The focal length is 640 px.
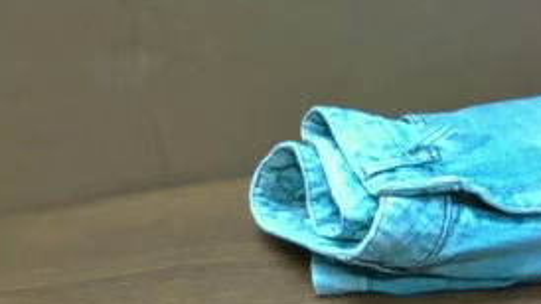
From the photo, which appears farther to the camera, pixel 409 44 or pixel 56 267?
pixel 409 44

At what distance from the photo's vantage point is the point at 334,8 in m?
0.588

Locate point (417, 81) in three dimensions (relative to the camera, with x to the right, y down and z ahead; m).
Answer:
(0.127, -0.061, 0.621)

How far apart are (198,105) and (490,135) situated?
25.6 centimetres

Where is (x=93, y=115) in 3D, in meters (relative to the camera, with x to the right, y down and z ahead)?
(-0.172, -0.036, 0.610)

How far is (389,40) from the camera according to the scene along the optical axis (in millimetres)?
604

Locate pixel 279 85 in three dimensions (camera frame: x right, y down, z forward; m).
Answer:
(0.005, -0.060, 0.613)

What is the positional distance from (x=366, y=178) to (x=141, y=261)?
0.620 feet

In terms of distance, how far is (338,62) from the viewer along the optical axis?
1.998 feet

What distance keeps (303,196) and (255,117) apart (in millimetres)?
130

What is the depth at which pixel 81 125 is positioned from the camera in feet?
2.010

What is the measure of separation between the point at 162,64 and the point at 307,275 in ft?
0.816

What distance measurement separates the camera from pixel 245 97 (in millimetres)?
616

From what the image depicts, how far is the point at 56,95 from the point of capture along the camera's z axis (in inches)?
23.52

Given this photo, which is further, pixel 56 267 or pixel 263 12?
pixel 263 12

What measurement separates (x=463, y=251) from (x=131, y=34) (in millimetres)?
343

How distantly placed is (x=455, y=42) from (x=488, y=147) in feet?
0.557

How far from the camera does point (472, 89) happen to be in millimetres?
627

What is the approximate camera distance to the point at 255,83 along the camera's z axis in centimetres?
61.1

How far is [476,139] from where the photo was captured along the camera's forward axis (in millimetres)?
477
